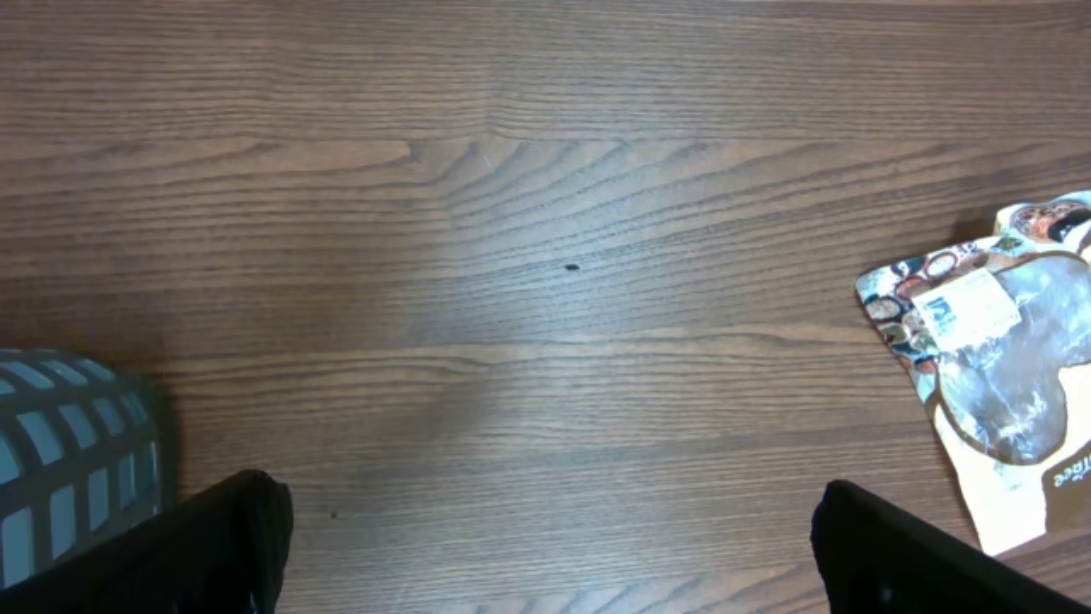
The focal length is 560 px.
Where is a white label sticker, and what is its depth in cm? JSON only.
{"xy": [967, 309], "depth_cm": 35.1}
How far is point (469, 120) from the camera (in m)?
0.332
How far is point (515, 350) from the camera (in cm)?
34.0
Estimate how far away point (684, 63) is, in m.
0.352
